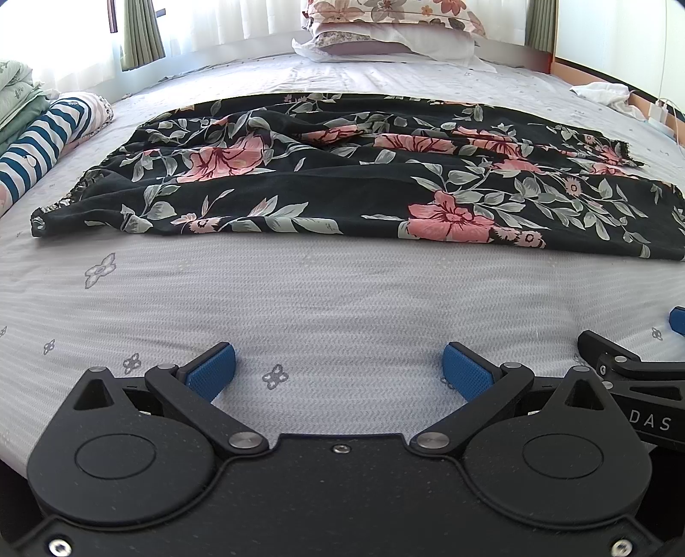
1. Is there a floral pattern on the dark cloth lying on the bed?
Yes, the dark cloth has a floral pattern.
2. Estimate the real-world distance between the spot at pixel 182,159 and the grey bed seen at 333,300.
26.8cm
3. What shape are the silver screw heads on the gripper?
Round
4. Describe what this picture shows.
A black gripper with blue pads faces a light-coloured bed with a black floral cloth spread across it, with pillows and curtains in the background.
